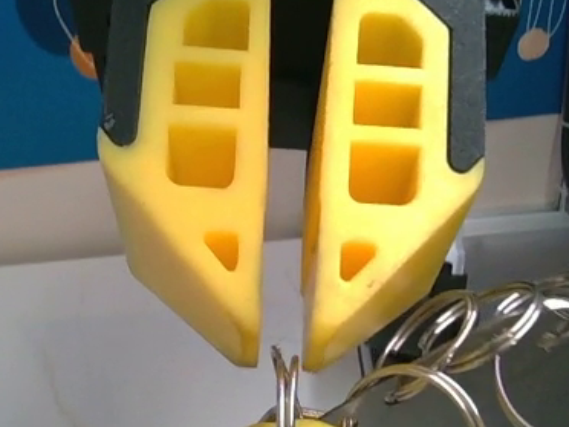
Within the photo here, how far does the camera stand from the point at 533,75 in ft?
2.326

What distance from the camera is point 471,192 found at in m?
0.094

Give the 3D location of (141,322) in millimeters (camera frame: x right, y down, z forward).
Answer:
(-161, 122, 670)

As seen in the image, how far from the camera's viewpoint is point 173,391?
1.882ft

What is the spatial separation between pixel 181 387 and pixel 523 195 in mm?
498

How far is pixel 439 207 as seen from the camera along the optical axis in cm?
9.2

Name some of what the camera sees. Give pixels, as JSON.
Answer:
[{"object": "keyring", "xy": [283, 392]}]

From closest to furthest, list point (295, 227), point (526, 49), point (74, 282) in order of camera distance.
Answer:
point (526, 49)
point (74, 282)
point (295, 227)

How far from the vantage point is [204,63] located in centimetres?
9.9

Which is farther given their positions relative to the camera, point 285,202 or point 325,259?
point 285,202

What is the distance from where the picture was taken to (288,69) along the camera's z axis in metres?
0.143

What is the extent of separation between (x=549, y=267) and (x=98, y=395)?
1.656 feet

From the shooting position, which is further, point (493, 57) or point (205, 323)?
point (493, 57)

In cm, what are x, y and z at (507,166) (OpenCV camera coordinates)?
(28.1, -6.0, 76.5)

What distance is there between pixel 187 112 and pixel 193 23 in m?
0.018

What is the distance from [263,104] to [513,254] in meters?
0.671

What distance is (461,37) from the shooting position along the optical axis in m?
0.102

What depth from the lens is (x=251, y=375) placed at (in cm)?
57.9
